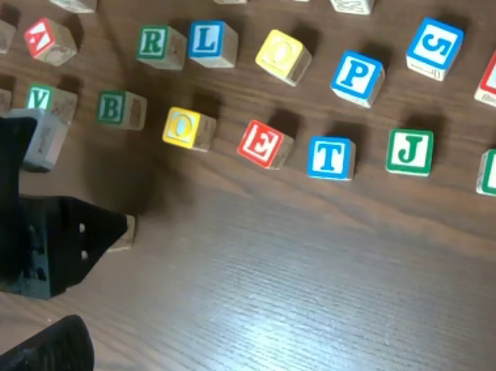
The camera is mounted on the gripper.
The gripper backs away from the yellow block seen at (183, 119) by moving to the right.
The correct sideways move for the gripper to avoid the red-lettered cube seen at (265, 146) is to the right.
